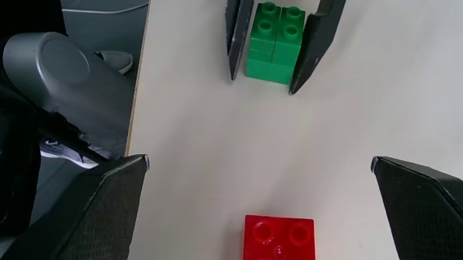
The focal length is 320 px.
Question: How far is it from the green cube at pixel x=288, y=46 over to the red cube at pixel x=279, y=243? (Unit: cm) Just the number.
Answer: 11.3

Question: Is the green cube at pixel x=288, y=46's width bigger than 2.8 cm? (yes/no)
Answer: No

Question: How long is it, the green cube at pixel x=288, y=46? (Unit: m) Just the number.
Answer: 0.036

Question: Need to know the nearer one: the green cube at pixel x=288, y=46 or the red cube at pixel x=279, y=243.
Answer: red cube

